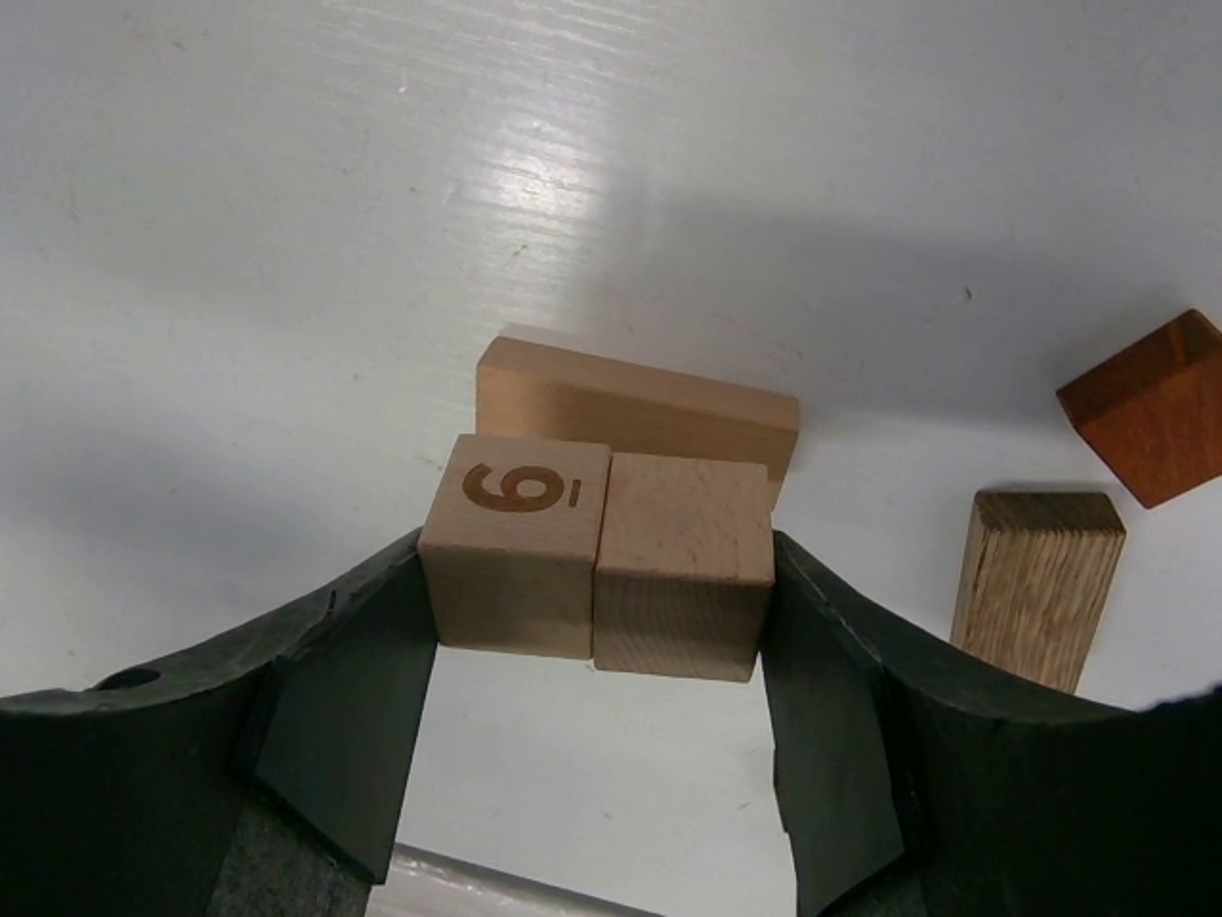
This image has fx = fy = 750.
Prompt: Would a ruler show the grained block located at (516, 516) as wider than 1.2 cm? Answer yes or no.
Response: yes

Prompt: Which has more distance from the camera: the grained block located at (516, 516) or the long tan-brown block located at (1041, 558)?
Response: long tan-brown block

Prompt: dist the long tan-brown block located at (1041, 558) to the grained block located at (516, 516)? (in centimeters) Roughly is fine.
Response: 12

